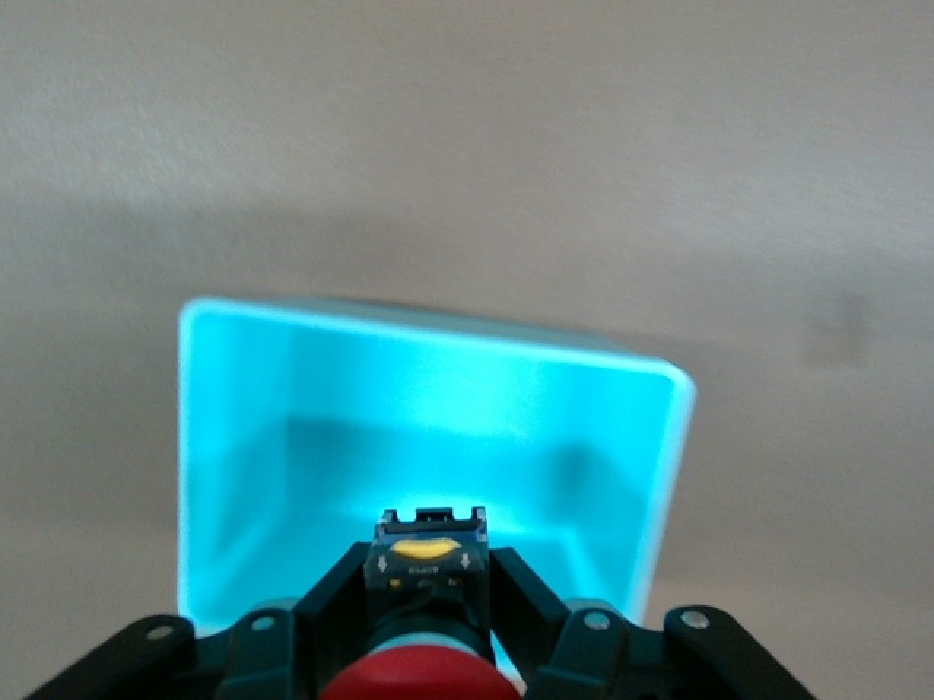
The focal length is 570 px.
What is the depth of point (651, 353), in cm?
22.9
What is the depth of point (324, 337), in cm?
22.9
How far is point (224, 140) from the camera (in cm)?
21.4
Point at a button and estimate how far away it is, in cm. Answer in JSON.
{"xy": [435, 547], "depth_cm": 13.0}
